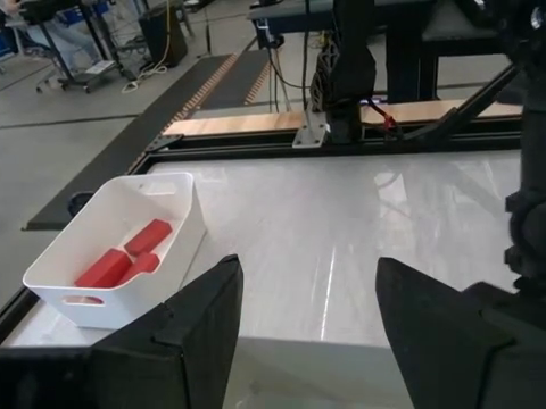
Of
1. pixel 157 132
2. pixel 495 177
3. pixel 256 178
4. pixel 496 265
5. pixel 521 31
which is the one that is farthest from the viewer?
pixel 157 132

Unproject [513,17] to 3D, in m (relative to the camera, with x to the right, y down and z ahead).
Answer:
(0.120, -0.093, 0.181)

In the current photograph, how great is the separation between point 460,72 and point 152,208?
8.772 feet

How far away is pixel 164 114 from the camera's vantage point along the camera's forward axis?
10.124ft

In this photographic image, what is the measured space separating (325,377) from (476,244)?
0.774 feet

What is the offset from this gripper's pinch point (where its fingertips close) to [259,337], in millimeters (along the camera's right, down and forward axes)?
(-21, 81, 167)

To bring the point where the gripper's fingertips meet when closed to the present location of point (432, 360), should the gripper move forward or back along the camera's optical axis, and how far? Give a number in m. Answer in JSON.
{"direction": "back", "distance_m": 0.035}

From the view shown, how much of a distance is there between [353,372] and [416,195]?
283mm

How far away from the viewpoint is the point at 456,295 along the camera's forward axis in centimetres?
7.8

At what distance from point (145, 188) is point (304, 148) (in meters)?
0.260

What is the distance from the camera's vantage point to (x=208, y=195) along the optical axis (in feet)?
1.931

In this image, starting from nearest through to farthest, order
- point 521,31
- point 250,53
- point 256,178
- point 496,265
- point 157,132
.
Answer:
point 521,31 < point 496,265 < point 256,178 < point 157,132 < point 250,53

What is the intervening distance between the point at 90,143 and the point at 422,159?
297.3cm

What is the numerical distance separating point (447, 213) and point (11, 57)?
6455 mm

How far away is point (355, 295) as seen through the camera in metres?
0.389

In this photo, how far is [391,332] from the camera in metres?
0.094

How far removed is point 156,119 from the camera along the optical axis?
301.5 cm

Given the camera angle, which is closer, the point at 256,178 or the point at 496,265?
the point at 496,265

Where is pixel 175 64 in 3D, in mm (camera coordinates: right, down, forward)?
(-1092, -1576, 4147)

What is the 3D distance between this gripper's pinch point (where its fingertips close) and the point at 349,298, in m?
0.298

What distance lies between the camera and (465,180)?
0.496 meters

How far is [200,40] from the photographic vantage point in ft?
15.248

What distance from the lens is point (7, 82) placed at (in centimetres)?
501.6

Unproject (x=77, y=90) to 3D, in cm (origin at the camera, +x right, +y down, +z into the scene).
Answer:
(-219.4, -128.5, 415.0)

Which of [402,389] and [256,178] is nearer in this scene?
[402,389]

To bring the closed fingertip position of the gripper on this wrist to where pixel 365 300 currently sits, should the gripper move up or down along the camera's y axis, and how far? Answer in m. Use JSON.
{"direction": "down", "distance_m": 0.080}

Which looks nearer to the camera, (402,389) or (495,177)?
(402,389)
